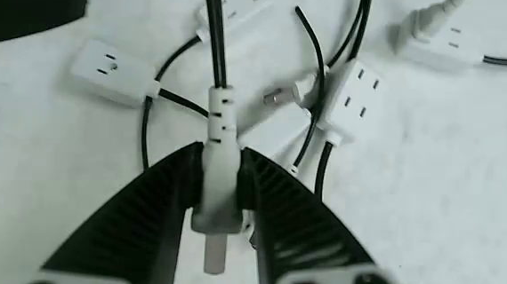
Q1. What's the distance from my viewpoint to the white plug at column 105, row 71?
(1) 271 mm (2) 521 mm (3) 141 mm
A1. (1) 271 mm

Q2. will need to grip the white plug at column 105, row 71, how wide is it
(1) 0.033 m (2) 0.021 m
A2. (1) 0.033 m

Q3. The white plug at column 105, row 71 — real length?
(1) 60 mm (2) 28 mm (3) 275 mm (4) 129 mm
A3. (1) 60 mm

